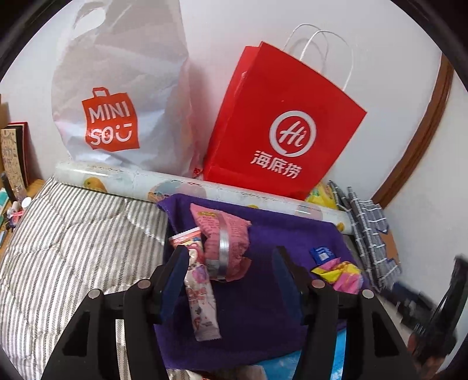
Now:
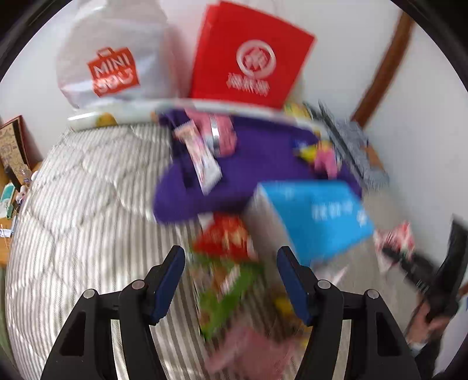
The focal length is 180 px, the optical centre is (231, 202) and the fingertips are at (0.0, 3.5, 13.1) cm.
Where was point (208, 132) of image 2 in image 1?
[214, 251]
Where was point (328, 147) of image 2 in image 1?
[354, 271]
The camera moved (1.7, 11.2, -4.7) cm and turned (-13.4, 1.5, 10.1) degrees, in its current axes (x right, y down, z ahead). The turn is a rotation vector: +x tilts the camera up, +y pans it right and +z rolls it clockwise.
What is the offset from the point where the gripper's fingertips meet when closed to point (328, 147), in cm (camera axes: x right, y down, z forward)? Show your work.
In image 1: (354, 271)
Lens distortion: too large to triangulate
Estimated depth ≈ 26.5 cm
Right of the camera ≈ 16.6 cm
Down from the camera ≈ -9.4 cm
From the fingertips = (right, down, depth) - fingertips = (16.6, -9.4, 26.5) - (0.0, 3.5, 13.1) = (16.6, -12.9, 13.4) cm
Would closing now pinch that exact spot? no
